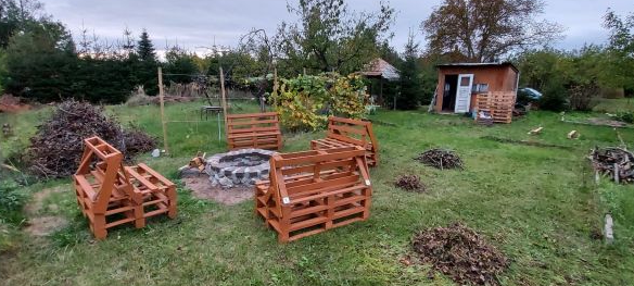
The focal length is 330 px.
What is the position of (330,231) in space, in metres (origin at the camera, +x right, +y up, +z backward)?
(0.15, -0.98, -3.68)

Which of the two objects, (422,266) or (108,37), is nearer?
(422,266)

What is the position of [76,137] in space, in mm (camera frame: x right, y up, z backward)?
(-4507, 103, -6208)

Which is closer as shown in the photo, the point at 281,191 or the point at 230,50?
the point at 281,191

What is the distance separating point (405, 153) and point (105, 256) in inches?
229

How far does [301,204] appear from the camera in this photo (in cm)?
387

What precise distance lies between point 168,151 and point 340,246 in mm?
5245

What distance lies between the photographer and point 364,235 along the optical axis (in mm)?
3611

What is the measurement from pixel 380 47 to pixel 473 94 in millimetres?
4759

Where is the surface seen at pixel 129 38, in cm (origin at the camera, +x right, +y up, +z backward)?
(-1167, 650, -2056)

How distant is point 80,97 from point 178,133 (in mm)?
10935

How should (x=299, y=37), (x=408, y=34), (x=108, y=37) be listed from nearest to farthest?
(x=299, y=37) → (x=108, y=37) → (x=408, y=34)

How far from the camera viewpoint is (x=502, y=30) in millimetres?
20608

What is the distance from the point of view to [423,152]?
6991mm

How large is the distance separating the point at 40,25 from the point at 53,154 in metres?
22.1

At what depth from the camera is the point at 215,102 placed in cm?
1455

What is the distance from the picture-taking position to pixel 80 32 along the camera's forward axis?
66.3ft

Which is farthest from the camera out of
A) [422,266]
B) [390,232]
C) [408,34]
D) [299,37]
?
[408,34]

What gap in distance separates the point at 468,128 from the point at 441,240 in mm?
8863

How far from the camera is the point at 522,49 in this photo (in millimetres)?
21705

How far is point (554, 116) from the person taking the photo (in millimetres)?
13900

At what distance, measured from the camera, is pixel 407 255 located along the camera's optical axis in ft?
10.7

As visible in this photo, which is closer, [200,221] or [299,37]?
[200,221]
